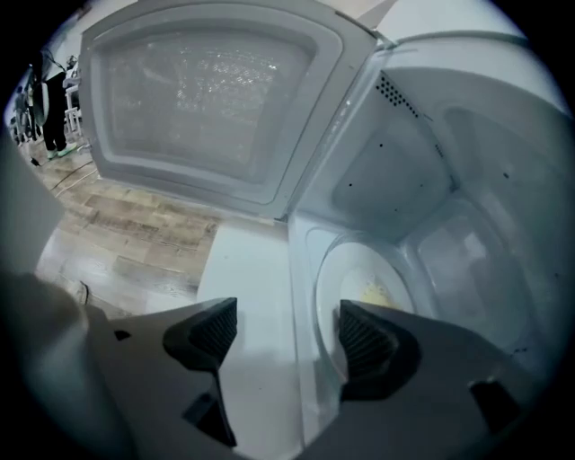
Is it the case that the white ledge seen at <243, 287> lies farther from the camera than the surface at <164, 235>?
no
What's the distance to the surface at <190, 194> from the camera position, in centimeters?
15.6 cm
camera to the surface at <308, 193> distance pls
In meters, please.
0.158 m
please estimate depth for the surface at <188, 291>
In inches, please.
16.5 in
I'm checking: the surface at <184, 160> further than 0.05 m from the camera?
yes
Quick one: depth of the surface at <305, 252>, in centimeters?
15.0 cm
